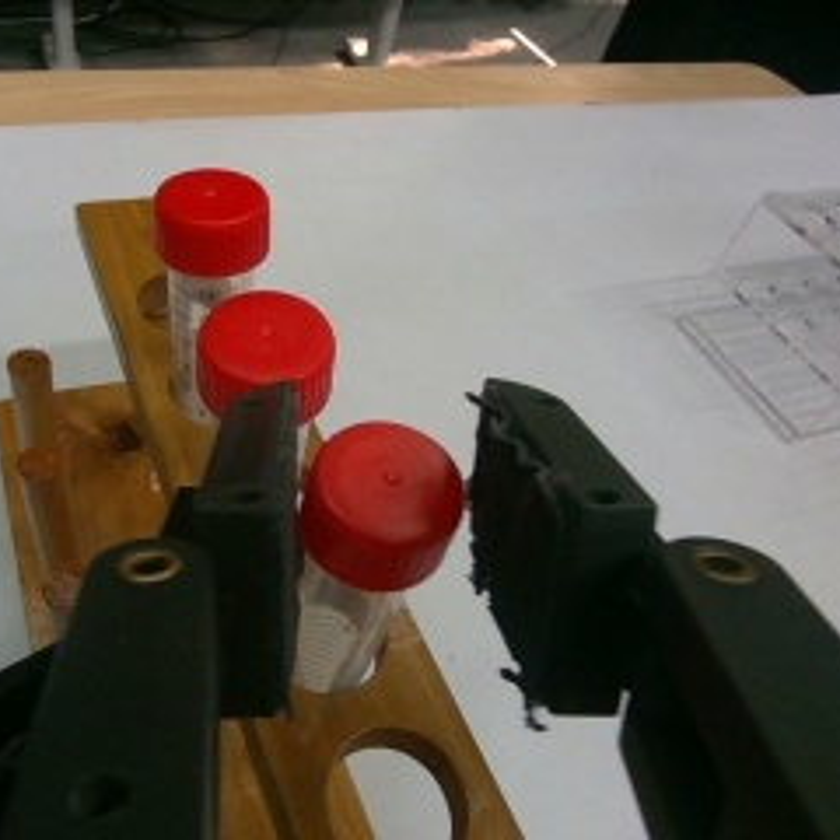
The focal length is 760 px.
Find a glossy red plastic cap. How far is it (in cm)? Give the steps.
Position in the image: (264, 344)
Endpoints: (197, 349), (333, 360)
Apparent size = √((333 - 197)² + (360 - 349)²) = 136 px
Actual size ≈ 1.8 cm
Distance = focal length × actual size / apparent size = 760 × 1.8 / 136 = 10.1 cm
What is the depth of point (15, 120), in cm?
41.2
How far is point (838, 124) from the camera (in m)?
0.573
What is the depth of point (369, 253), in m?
0.359
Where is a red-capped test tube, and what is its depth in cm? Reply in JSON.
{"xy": [383, 498], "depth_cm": 8.9}
